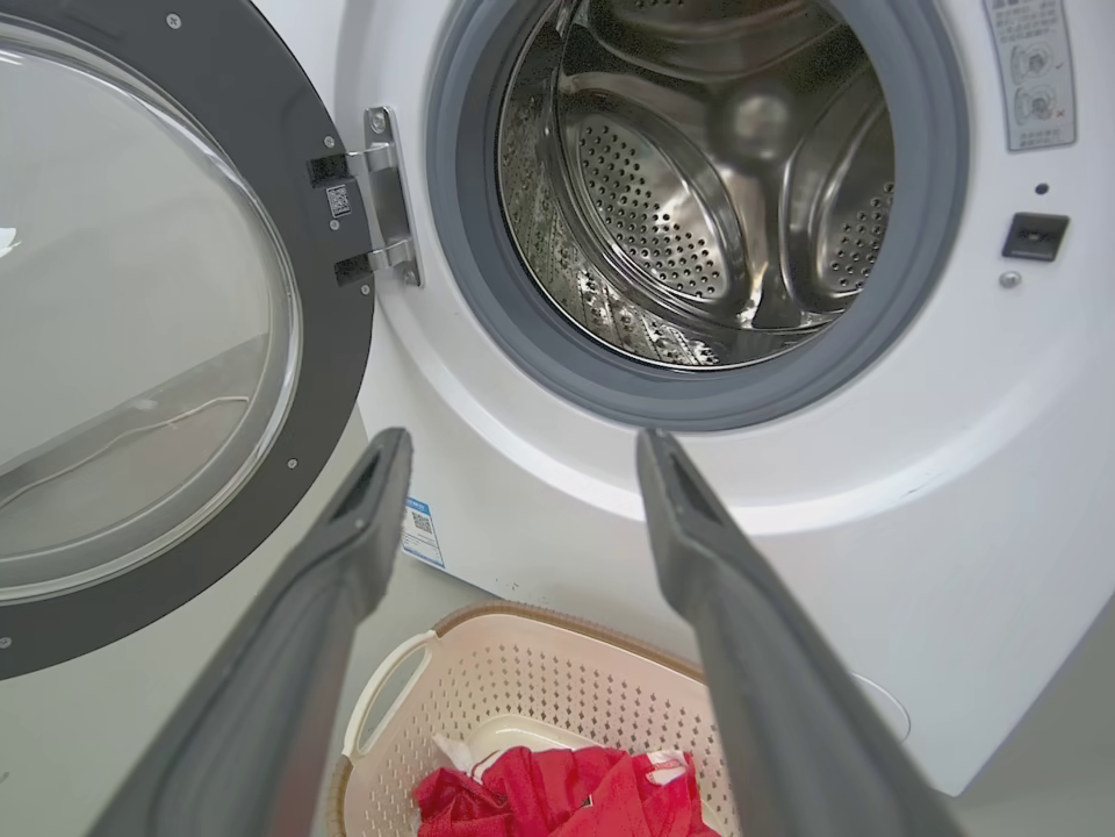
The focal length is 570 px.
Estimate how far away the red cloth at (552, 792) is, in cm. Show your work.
Physical span ≈ 24.6 cm
Edges: (414, 792), (697, 792)
Span in the image = 697 - 414 = 283 px
Distance from the camera = focal length * physical span / span in the image = 570 * 24.6 / 283 = 49.5 cm
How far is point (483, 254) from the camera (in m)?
0.479
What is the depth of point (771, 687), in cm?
6.4
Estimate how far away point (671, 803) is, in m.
0.459
